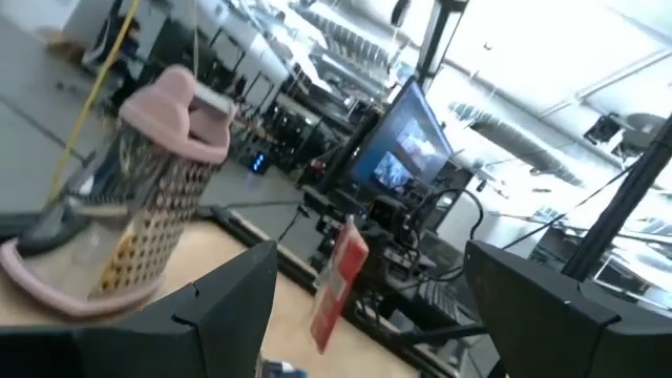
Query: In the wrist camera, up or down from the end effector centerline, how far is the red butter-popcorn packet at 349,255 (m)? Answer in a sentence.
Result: In the gripper frame, the vertical correction needed to align with the red butter-popcorn packet at 349,255 is 0.158 meters down.
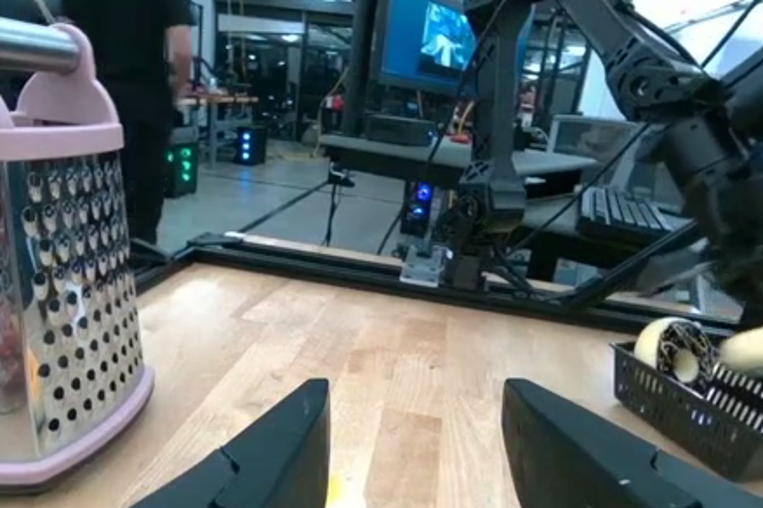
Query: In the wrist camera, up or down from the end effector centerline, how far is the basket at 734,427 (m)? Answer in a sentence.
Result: In the gripper frame, the vertical correction needed to align with the basket at 734,427 is 0.177 meters down.
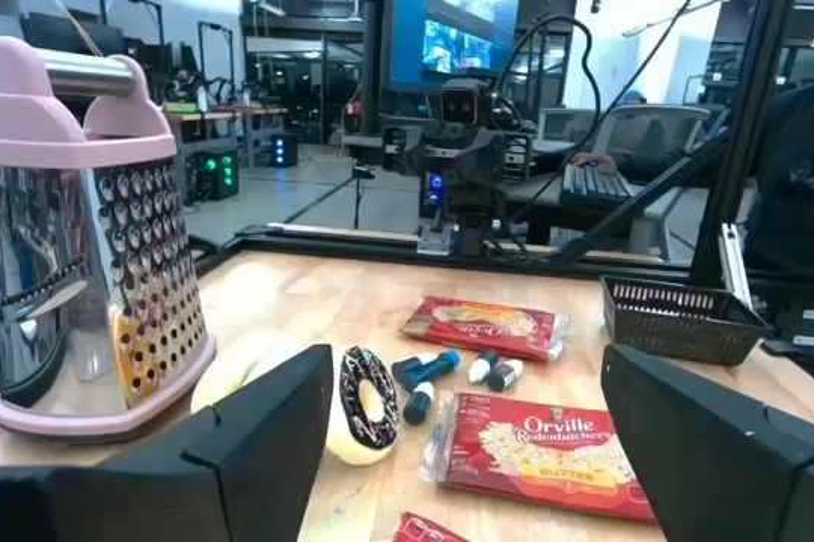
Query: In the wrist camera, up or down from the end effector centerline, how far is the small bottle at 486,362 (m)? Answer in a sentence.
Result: In the gripper frame, the vertical correction needed to align with the small bottle at 486,362 is 0.177 meters down.
